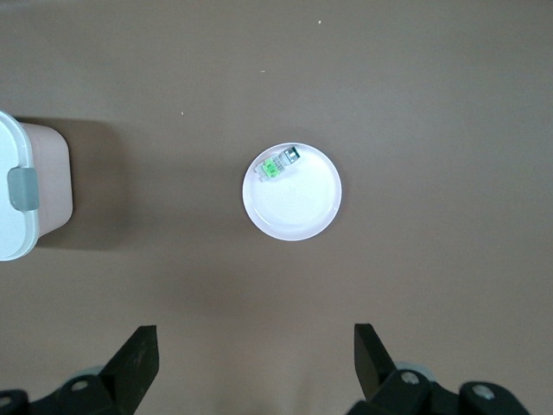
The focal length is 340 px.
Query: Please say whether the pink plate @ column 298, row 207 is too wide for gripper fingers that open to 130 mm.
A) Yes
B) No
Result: A
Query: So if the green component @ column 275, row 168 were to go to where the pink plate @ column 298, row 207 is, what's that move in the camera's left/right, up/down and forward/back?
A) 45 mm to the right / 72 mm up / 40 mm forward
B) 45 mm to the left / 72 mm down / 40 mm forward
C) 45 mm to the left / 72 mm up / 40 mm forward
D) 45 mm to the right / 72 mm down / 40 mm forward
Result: D
